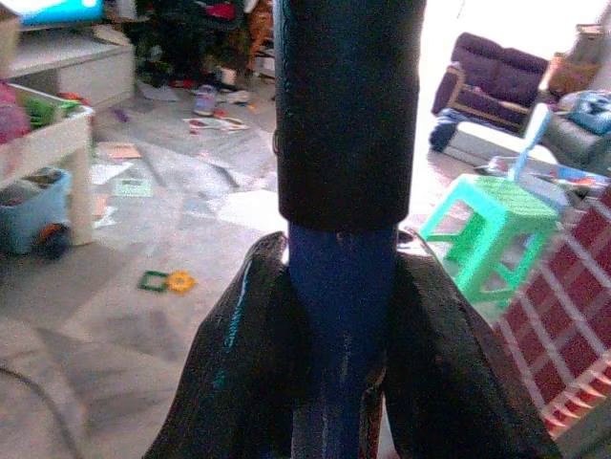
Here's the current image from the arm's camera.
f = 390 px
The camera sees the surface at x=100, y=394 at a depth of 81.8 centimetres.
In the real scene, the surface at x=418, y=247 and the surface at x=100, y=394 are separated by 94.1 centimetres, point to point.
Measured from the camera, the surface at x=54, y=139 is 85.8 centimetres away.
